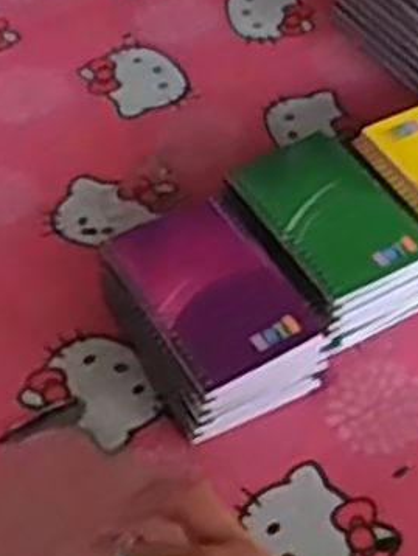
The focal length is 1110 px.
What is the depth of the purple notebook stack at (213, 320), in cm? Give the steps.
Edges: (161, 215), (271, 411)
Actual size: about 14.0 cm
Apparent size = sqrt((271 - 161)^2 + (411 - 215)^2) = 225 px
Distance from the camera = focal length * actual size / apparent size = 1110 * 14.0 / 225 = 69.1 cm
